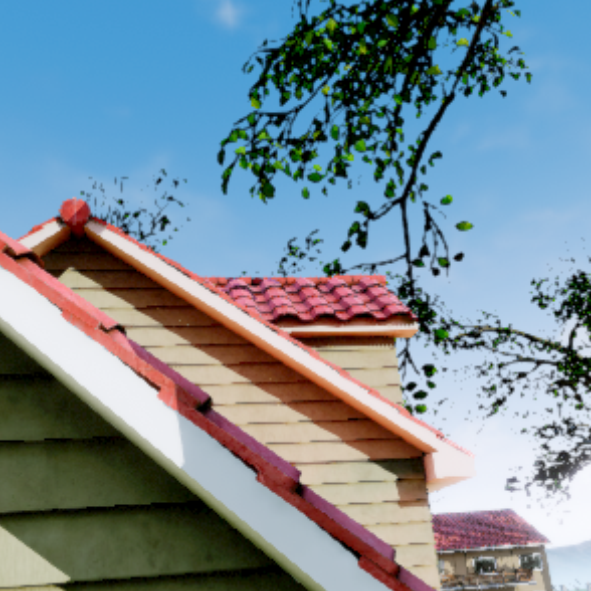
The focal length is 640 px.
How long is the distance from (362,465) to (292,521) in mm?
5687

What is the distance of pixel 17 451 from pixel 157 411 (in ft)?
1.94

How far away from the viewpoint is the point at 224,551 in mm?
2134

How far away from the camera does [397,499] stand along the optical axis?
23.9ft

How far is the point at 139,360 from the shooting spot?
6.81 feet

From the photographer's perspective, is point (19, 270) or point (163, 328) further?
point (163, 328)

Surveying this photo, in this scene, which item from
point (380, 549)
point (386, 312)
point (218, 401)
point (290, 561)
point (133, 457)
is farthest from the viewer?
point (386, 312)

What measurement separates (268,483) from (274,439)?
5496mm

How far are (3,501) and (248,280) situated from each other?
303 inches

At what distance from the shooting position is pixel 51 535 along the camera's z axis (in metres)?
2.07

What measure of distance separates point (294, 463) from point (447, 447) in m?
1.79

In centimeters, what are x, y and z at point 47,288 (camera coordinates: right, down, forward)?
(-82, -1, 213)

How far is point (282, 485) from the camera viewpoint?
6.48 ft

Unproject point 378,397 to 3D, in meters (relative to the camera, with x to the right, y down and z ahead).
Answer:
(0.97, 1.24, 7.51)

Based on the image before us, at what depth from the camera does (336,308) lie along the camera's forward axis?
881cm

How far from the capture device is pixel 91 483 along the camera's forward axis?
2162 mm

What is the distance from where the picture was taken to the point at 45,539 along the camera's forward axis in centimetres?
206

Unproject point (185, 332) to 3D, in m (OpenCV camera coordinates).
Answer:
(-1.33, 0.50, 7.75)

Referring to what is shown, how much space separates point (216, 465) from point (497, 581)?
52.2 meters

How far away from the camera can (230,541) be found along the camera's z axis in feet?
7.07

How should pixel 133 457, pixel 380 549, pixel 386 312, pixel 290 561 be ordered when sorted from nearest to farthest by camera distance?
pixel 290 561 < pixel 380 549 < pixel 133 457 < pixel 386 312

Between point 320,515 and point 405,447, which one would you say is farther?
point 405,447

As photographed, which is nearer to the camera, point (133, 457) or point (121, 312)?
point (133, 457)
